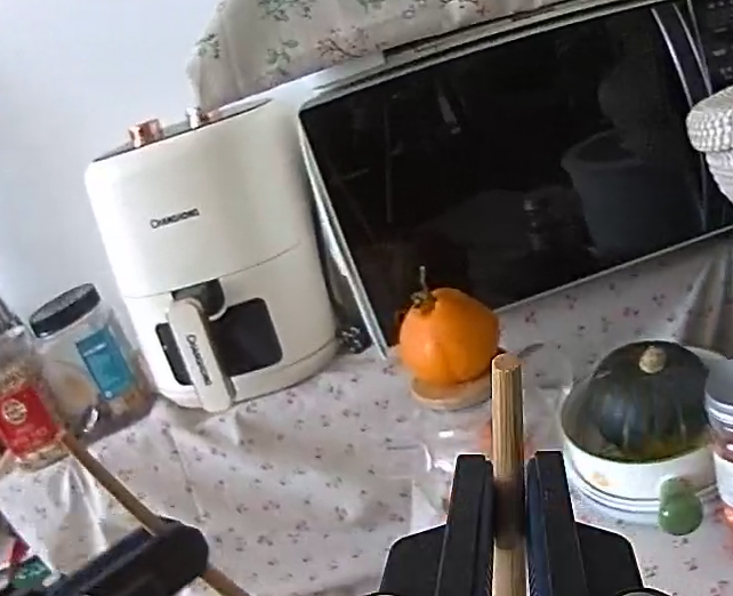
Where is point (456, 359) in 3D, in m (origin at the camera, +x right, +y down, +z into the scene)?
(0.068, 0.047, 0.533)

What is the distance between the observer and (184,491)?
0.75m

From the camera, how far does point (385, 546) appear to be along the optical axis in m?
0.76

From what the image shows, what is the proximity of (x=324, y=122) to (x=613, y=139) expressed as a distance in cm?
26.4

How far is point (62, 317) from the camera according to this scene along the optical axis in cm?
75.3

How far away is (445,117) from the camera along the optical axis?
59.7cm

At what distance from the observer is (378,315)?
0.66 metres

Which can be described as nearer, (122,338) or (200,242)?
(200,242)

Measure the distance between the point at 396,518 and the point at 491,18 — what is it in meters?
0.53

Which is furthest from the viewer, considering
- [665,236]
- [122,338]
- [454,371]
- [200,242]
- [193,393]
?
[122,338]

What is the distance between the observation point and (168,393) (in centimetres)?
77.4

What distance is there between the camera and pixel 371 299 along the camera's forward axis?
25.78 inches

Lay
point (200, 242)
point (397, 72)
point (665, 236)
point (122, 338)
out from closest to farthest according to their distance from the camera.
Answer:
point (397, 72)
point (665, 236)
point (200, 242)
point (122, 338)

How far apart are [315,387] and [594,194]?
1.148 ft

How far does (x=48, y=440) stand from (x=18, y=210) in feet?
1.18

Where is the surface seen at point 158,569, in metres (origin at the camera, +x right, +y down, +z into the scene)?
(-0.067, 0.081, 0.199)

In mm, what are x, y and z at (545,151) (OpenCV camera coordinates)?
(159, -134, 614)

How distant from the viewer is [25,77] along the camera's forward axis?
87.6 centimetres

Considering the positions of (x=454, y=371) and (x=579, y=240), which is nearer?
(x=454, y=371)

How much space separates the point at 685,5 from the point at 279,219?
17.77 inches

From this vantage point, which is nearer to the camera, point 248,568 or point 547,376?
point 547,376

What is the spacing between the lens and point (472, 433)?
55.7cm

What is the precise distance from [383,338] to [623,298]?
255 millimetres
